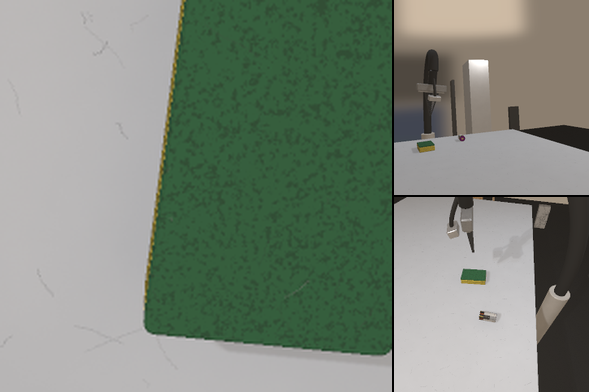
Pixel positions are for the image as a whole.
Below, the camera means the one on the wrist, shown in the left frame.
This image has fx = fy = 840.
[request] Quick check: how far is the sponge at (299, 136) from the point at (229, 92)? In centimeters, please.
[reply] 2 cm.
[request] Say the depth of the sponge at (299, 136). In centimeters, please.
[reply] 22 cm.
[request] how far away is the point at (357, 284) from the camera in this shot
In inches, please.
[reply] 9 in.
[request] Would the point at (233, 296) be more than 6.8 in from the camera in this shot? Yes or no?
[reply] Yes.
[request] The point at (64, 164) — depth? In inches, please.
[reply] 10 in.
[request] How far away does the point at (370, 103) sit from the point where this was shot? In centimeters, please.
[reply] 22 cm.
